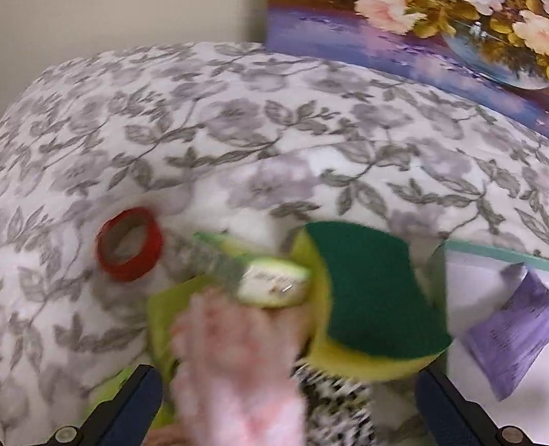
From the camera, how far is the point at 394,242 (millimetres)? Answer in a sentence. The camera is separated from the point at 394,242 by 200 millimetres.
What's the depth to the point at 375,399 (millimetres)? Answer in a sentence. The range from the camera to the point at 375,399 is 170 millimetres.
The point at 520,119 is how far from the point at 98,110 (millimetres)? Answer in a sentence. The point at 98,110 and the point at 520,119 sit about 581 millimetres from each other.
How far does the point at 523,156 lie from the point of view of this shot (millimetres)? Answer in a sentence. The point at 523,156 is at a depth of 300 millimetres.
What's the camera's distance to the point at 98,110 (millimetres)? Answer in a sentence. The point at 98,110 has a depth from the camera of 358 millimetres.
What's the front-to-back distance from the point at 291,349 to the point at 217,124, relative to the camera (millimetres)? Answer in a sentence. Seen from the camera, the point at 217,124 lies further off than the point at 291,349 by about 172 millimetres.
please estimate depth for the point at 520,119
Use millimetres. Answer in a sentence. The camera is separated from the point at 520,119 by 341 millimetres.
